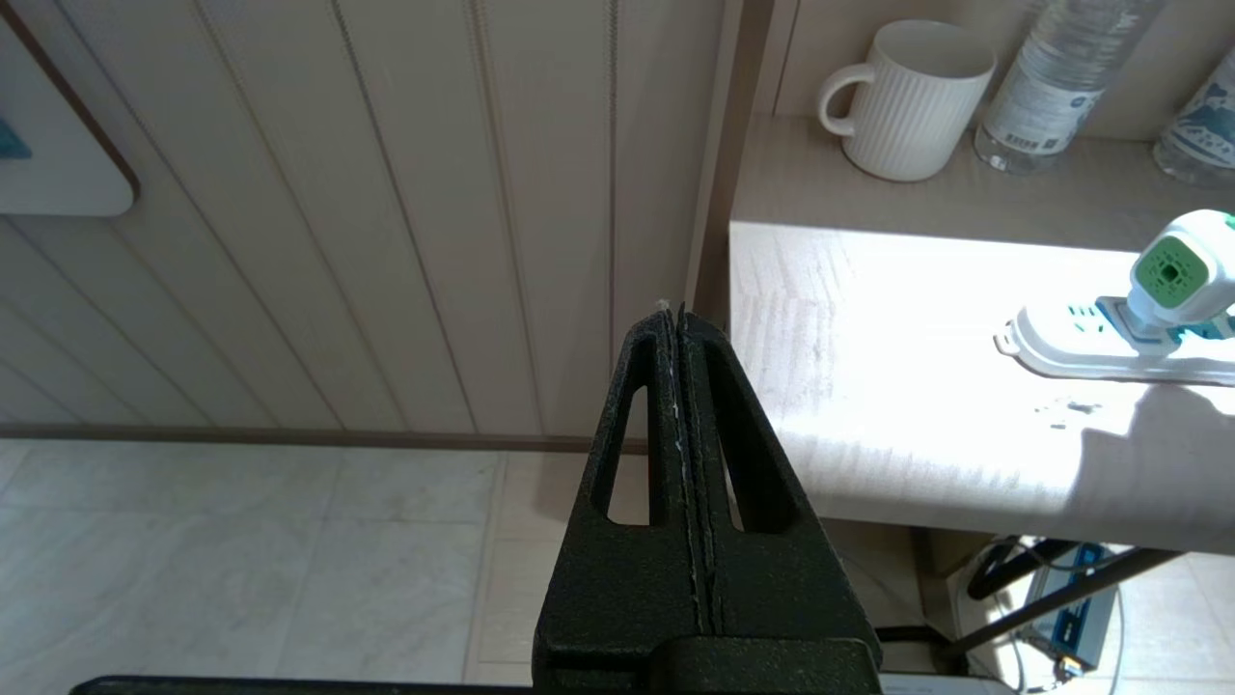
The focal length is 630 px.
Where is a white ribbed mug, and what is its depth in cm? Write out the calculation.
Pixel: (907, 88)
Opposite edges: (848, 66), (966, 125)
Apparent size = sqrt((966 - 848)^2 + (125 - 66)^2) = 132 px
Real size: about 11.2 cm
Distance = focal length * real size / apparent size = 630 * 11.2 / 132 = 53.5 cm
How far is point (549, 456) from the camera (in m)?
1.251
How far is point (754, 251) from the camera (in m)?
0.478
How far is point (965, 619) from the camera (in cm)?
105.7
